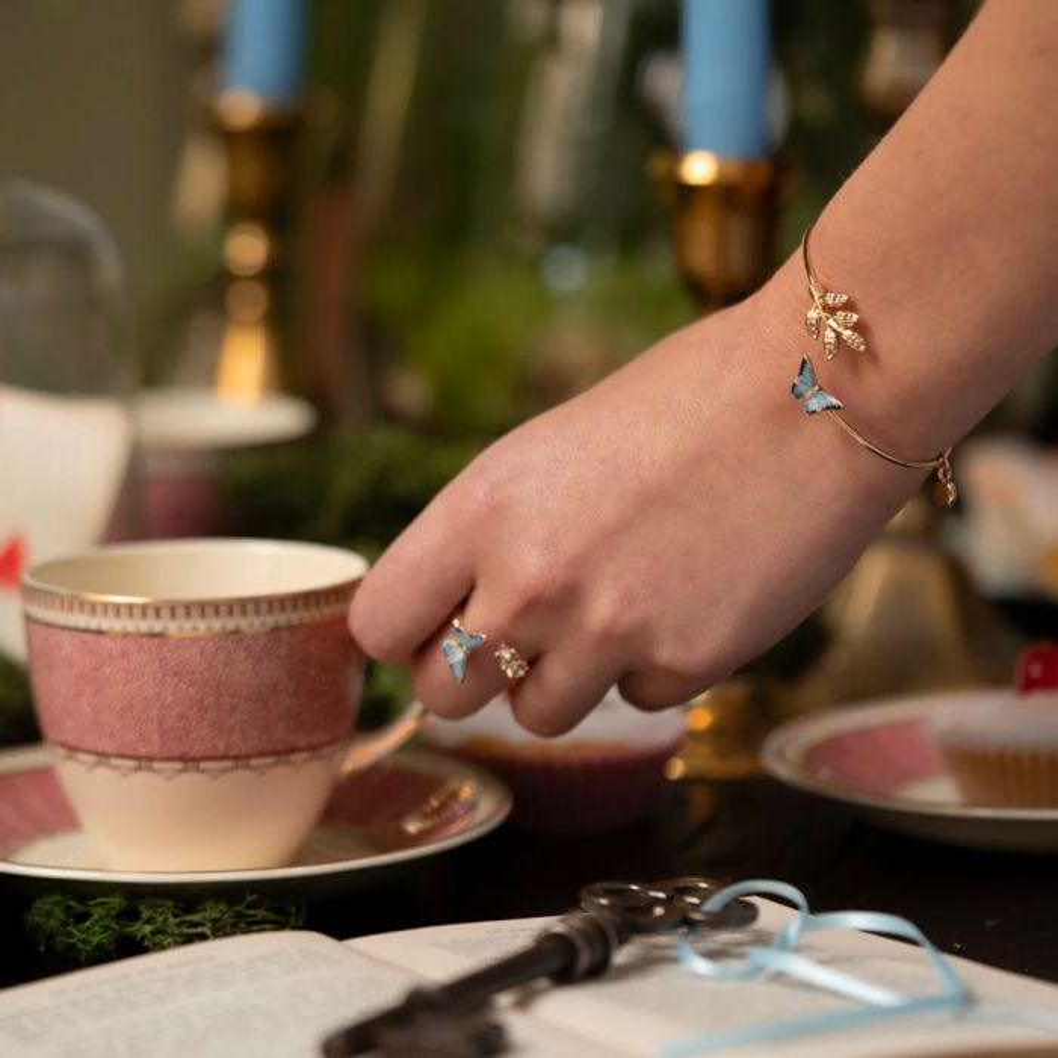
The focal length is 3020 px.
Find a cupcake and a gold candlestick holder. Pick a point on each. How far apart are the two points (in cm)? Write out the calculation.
Cupcake: pixel (573, 764), depth ≈ 79.3 cm
Gold candlestick holder: pixel (723, 278), depth ≈ 86.7 cm
Difference across the image ≈ 14.1 cm
Depth difference = 86.7 - 79.3 = 7.4 cm
Distance = sqrt(difference across the image^2 + depth difference^2) = sqrt(14.1^2 + 7.4^2) = 15.9 cm
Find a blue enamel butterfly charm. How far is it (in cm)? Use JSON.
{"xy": [460, 649], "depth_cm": 71.8}
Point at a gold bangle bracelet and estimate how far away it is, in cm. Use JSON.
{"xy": [832, 337], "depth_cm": 68.4}
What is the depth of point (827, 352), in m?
0.686
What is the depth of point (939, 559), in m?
0.964
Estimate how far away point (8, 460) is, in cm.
86.0
